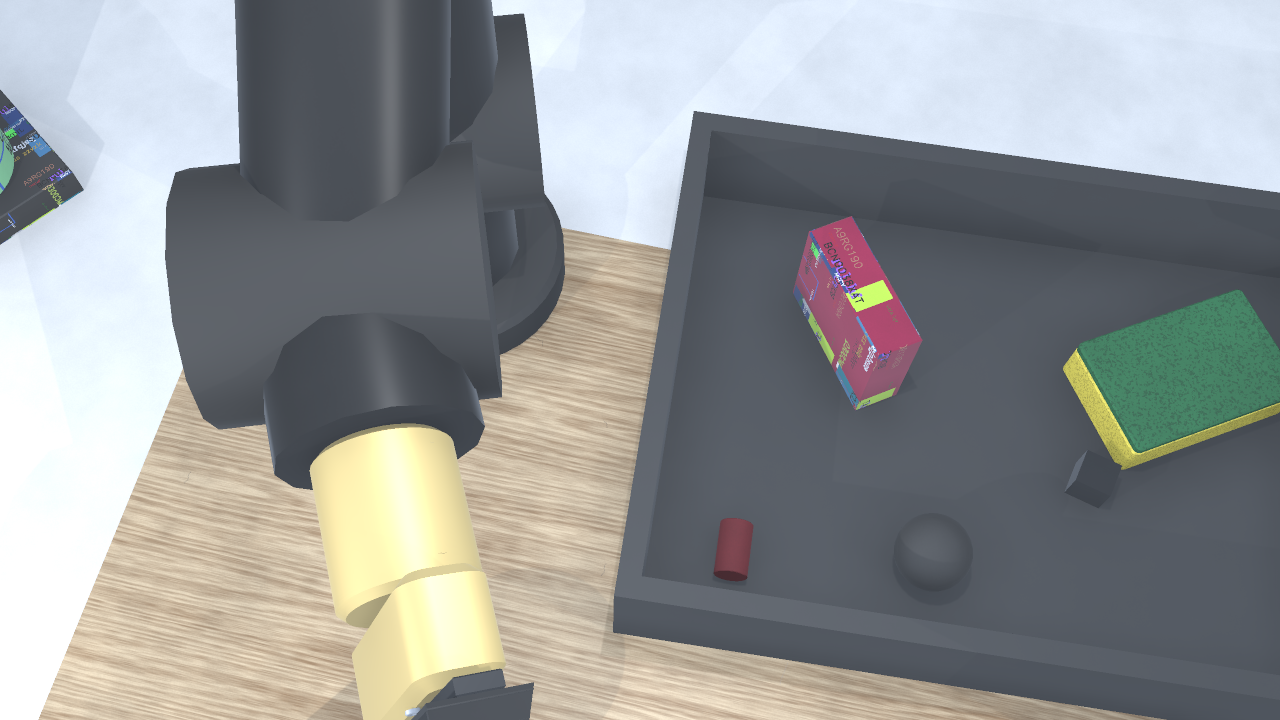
The box at pixel (855,313) is at a depth of 73.2 centimetres.
The cylinder at pixel (733,549) has a depth from the camera of 73.0 centimetres.
Looking through the camera, the spot at (798,256) is about 83.3 centimetres away.
